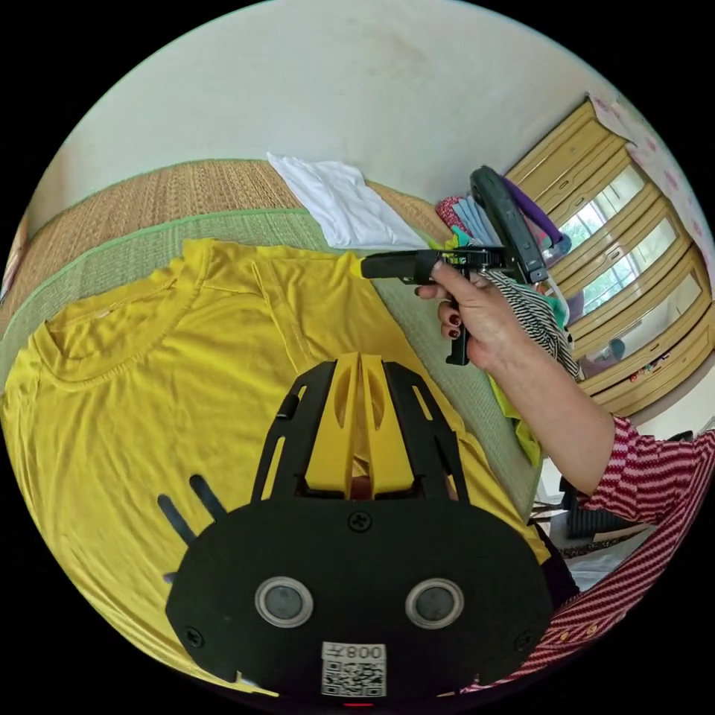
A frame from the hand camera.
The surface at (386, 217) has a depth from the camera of 42.1 cm.
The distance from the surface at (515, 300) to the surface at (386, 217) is 42.8 cm.
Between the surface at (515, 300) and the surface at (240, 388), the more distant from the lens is the surface at (515, 300).
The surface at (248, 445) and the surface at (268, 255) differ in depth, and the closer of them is the surface at (248, 445).
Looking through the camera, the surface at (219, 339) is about 18.1 cm away.
